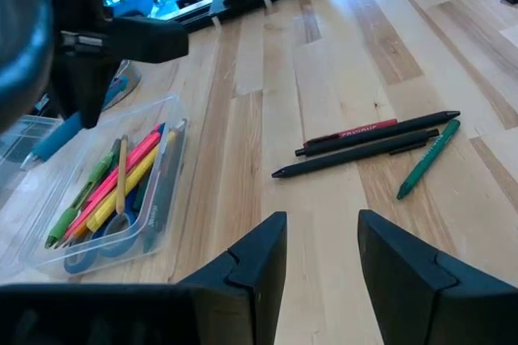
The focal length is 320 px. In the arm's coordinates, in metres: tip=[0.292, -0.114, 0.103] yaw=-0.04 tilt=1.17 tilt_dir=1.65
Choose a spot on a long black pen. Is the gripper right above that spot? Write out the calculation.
Long black pen: at (357, 154)
Spot straight below the gripper: (364, 336)
Offset right in the picture ≈ 0.016 m (as if seen from straight overhead; perspective puts the point's pixel left of the landing spot)
Offset up in the picture ≈ 0.141 m
Picture right, in the arm's axes = (cos(yaw), sin(yaw)) = (cos(-0.04), sin(-0.04)) = (0.999, -0.040)
Picture up, in the arm's axes = (-sin(yaw), cos(yaw)) = (0.040, 0.999)
Move = offset right × picture right + offset up × picture up = 0.016 × (0.999, -0.040) + 0.141 × (0.040, 0.999) = (0.022, 0.140) m
New position = tip + move = (0.292, -0.114) + (0.022, 0.140) = (0.314, 0.026) m
Length of the move = √(0.022² + 0.140²) = 0.142 m
Lined up (within 0.02 m)? 0.142 ≥ 0.02, so no
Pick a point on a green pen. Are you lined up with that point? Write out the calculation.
Green pen: at (428, 159)
Spot straight below the gripper: (364, 336)
Offset right in the picture ≈ 0.068 m
Offset up in the picture ≈ 0.118 m
Picture right, in the arm's axes = (cos(yaw), sin(yaw)) = (cos(-0.04), sin(-0.04)) = (0.999, -0.040)
Picture up, in the arm's axes = (-sin(yaw), cos(yaw)) = (0.040, 0.999)
Move = offset right × picture right + offset up × picture up = 0.068 × (0.999, -0.040) + 0.118 × (0.040, 0.999) = (0.073, 0.115) m
New position = tip + move = (0.292, -0.114) + (0.073, 0.115) = (0.365, 0.001) m
Length of the move = √(0.073² + 0.115²) = 0.136 m
Lined up (within 0.02 m)? 0.136 ≥ 0.02, so no
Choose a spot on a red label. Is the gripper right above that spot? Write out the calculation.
Red label: at (370, 128)
Spot straight below the gripper: (364, 336)
Offset right in the picture ≈ 0.032 m
Offset up in the picture ≈ 0.169 m
Picture right, in the arm's axes = (cos(yaw), sin(yaw)) = (cos(-0.04), sin(-0.04)) = (0.999, -0.040)
Picture up, in the arm's axes = (-sin(yaw), cos(yaw)) = (0.040, 0.999)
Move = offset right × picture right + offset up × picture up = 0.032 × (0.999, -0.040) + 0.169 × (0.040, 0.999) = (0.039, 0.168) m
New position = tip + move = (0.292, -0.114) + (0.039, 0.168) = (0.331, 0.054) m
Length of the move = √(0.039² + 0.168²) = 0.172 m
Lined up (within 0.02 m)? 0.172 ≥ 0.02, so no
